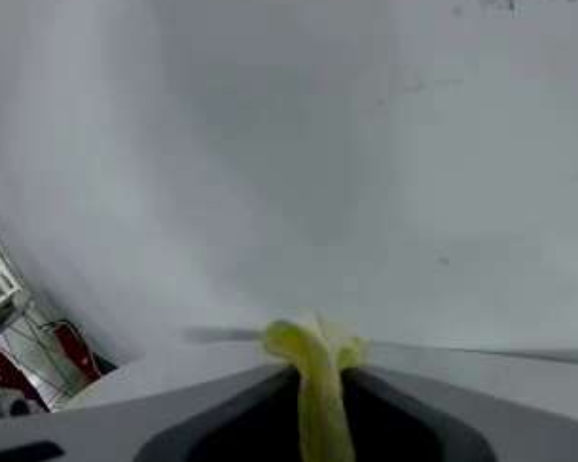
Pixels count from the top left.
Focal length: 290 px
the surface at (469, 269) depth: 21cm
the surface at (84, 67) distance from viewpoint: 30cm
depth excess of the surface at (184, 279) over the surface at (457, 105): 29cm
distant one of the surface at (525, 135), the surface at (287, 245): the surface at (287, 245)
range to the surface at (321, 124): 21cm
